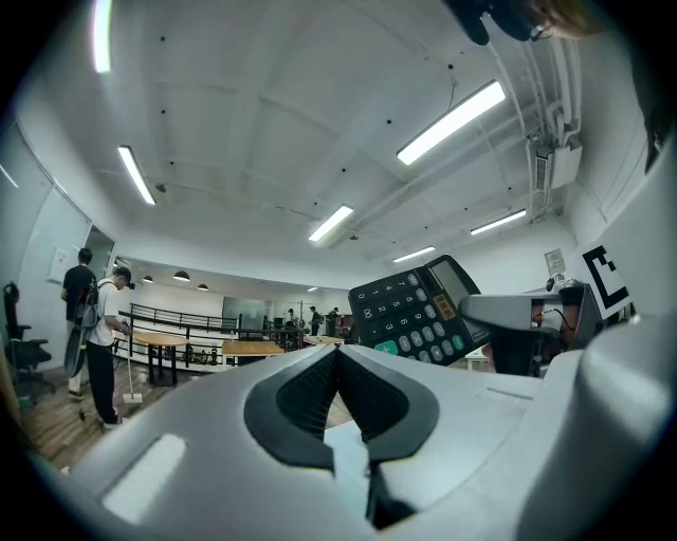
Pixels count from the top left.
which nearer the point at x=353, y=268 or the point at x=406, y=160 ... the point at x=406, y=160
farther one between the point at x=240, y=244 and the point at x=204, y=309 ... the point at x=204, y=309
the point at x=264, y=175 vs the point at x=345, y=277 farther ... the point at x=345, y=277
